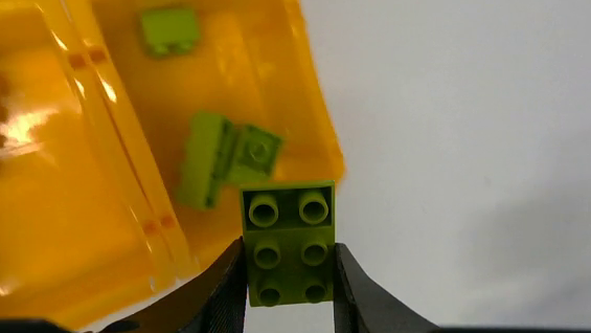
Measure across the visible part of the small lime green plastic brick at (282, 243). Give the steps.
True span ≈ 3.0 cm
Edge pixels: (245, 246), (334, 241)
Span in the image = √((334 - 245)² + (246 - 241)²) = 89 px
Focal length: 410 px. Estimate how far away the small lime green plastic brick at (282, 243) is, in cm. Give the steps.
Distance from the camera = focal length × true span / span in the image = 410 × 3.0 / 89 = 13.8 cm
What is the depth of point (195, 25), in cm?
25.2
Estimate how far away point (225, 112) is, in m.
0.301
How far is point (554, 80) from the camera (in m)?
0.478
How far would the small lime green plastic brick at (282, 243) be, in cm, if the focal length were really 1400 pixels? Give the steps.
Distance from the camera = focal length × true span / span in the image = 1400 × 3.0 / 89 = 47.2 cm
